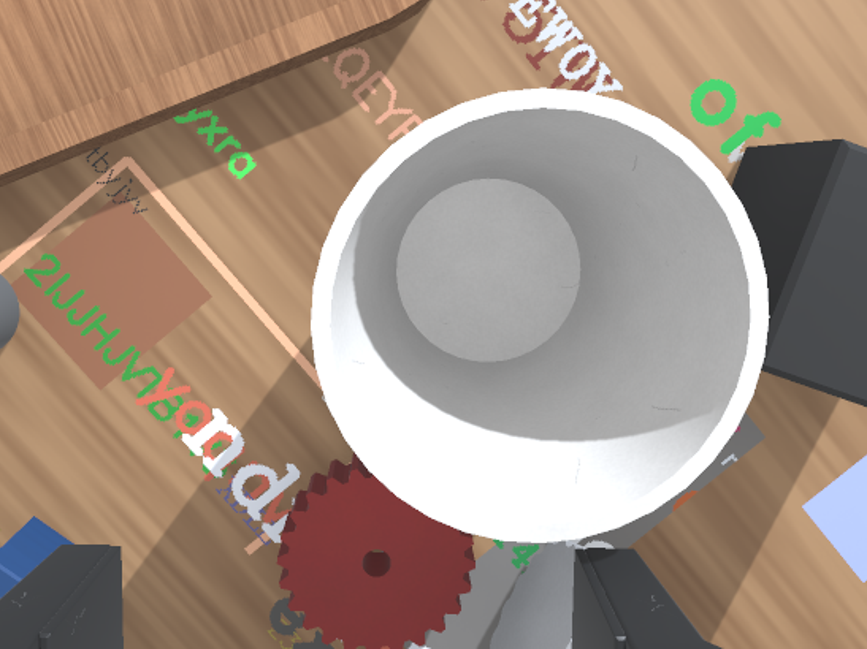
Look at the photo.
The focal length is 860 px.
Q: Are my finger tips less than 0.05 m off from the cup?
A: no
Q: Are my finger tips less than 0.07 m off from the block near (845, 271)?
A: no
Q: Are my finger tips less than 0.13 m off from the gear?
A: yes
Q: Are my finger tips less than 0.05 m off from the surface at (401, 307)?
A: no
